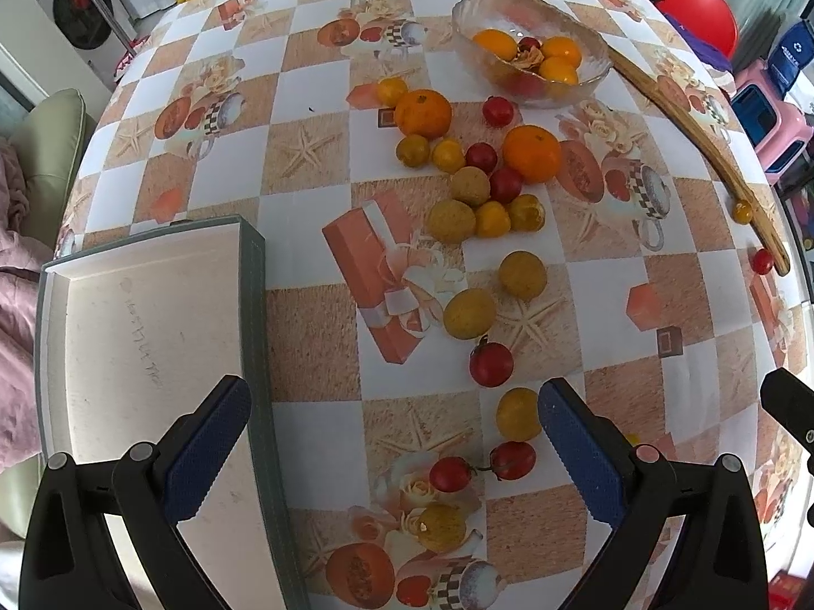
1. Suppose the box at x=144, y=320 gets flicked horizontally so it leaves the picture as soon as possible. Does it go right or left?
left
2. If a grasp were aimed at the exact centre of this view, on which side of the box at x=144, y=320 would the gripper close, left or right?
right
